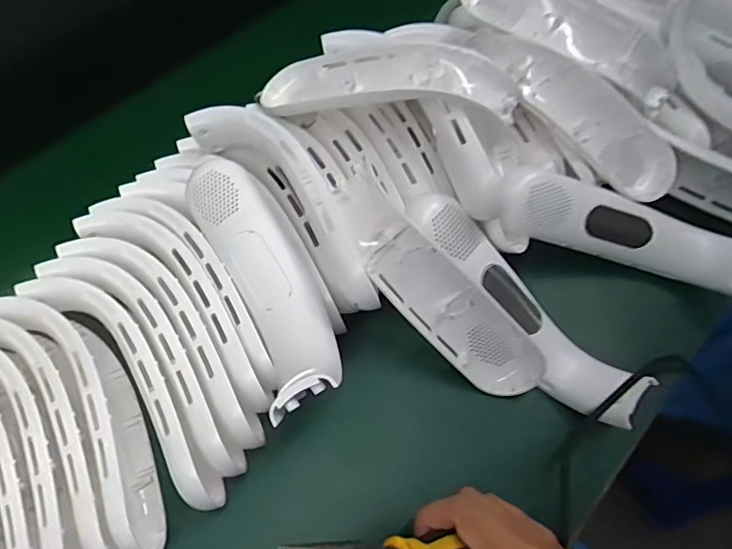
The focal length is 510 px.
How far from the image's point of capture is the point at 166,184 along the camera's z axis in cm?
37.3

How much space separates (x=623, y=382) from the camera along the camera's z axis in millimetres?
368

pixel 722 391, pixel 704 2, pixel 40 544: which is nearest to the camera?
pixel 40 544

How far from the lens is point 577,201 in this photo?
0.392 metres

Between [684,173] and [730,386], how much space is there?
1.179ft

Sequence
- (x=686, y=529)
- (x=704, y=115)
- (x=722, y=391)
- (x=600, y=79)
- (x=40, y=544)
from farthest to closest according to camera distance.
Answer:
(x=686, y=529) → (x=722, y=391) → (x=704, y=115) → (x=600, y=79) → (x=40, y=544)

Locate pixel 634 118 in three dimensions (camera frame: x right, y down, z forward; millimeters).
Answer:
(210, -123, 422)

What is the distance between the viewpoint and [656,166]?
423 millimetres

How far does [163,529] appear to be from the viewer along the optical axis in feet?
1.010

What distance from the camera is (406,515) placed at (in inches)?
13.22

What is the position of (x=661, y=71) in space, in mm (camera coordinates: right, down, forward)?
(236, -163, 432)

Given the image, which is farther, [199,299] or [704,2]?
[704,2]

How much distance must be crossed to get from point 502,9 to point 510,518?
1.251ft

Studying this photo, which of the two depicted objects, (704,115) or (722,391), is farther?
(722,391)

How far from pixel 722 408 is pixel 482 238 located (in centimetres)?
51.9

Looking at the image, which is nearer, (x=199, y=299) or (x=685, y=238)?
(x=199, y=299)

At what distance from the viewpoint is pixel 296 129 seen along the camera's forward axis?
1.362 ft

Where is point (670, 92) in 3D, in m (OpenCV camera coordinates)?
(0.252, -0.152, 0.449)

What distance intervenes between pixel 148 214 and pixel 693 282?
16.83 inches

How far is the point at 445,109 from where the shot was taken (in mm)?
359

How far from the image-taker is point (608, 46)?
0.408 meters

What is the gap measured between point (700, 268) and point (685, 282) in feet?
0.052

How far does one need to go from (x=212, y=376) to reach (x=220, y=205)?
0.386 ft
